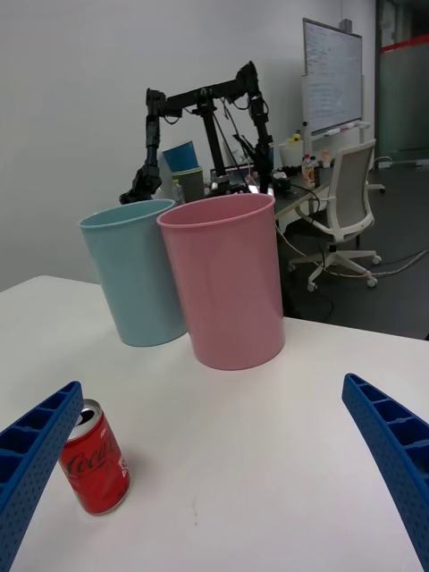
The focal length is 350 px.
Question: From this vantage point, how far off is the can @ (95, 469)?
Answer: 31.9 centimetres.

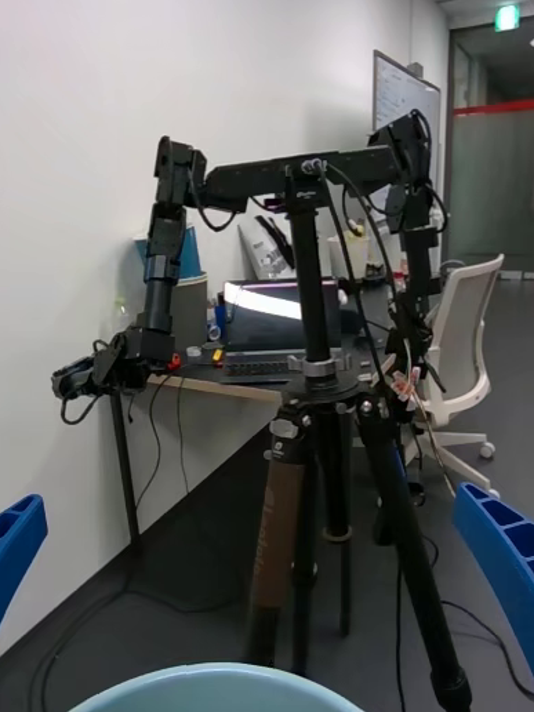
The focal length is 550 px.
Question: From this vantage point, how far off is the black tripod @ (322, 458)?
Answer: 72.2 centimetres.

